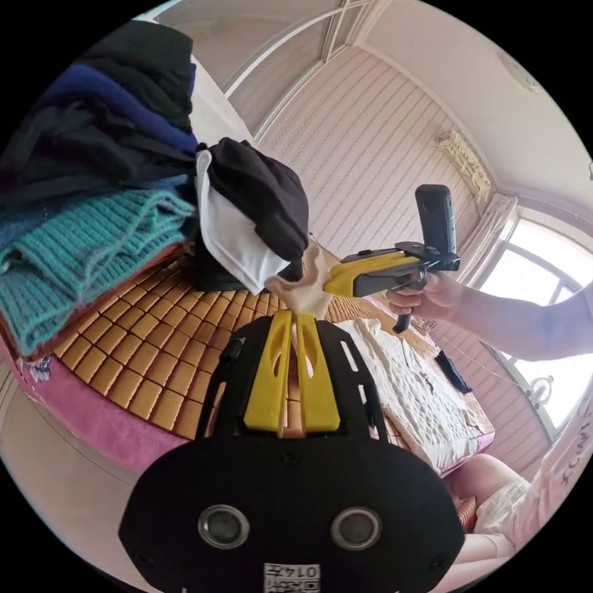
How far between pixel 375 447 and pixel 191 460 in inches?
2.28

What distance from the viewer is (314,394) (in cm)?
6.9

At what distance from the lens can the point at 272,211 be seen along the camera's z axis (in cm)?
32.4

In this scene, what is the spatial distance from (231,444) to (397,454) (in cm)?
5.3

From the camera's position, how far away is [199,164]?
0.666 ft

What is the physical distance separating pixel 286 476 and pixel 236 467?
15mm

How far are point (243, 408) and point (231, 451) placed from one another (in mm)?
20

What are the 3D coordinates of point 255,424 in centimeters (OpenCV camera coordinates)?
(-1.5, 4.6, 5.7)

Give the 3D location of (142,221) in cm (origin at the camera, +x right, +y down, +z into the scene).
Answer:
(-18.3, -9.4, 17.0)

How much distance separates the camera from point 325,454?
0.043m

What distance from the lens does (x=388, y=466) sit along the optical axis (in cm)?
3.7

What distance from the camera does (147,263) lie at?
0.697 ft

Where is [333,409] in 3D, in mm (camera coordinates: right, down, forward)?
(14, 43, 63)

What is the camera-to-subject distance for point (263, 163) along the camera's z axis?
34.7 centimetres

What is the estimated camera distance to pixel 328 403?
6.5 centimetres

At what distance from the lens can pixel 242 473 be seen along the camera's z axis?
36mm
